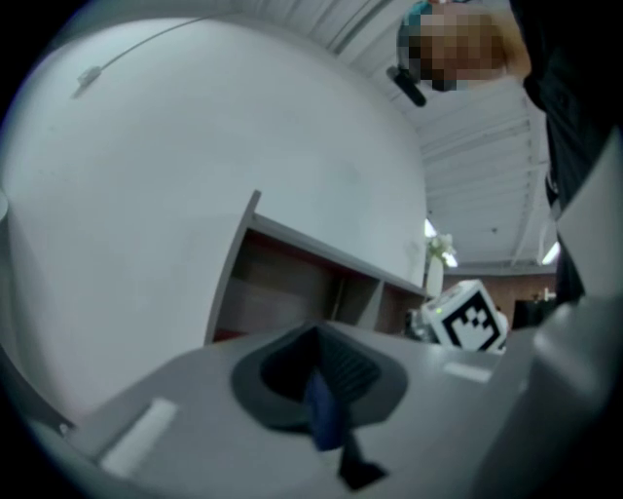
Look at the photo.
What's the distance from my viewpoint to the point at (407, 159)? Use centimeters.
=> Approximately 80.6 centimeters
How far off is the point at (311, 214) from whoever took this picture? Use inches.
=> Approximately 15.9 inches
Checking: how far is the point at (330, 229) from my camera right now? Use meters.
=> Approximately 0.432 meters
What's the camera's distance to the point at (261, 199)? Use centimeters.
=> Approximately 33.7 centimeters
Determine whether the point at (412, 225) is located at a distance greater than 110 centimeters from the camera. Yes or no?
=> No
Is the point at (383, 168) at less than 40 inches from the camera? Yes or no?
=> Yes
